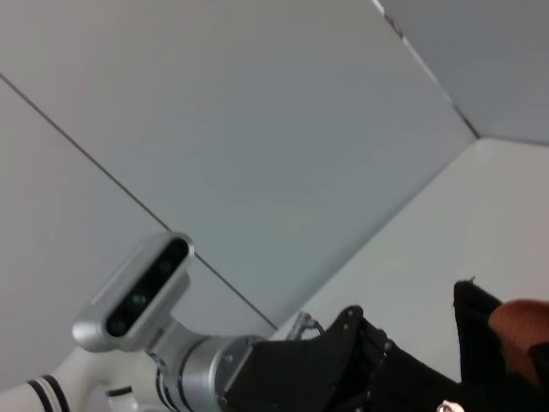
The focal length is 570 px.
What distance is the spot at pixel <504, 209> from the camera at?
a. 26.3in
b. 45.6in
a.
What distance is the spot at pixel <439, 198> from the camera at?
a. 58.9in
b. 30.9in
b.
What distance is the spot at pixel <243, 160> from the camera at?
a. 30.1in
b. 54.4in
a.
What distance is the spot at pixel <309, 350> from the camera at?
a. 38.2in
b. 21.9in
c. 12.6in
c.
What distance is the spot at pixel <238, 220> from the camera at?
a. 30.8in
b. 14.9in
a.
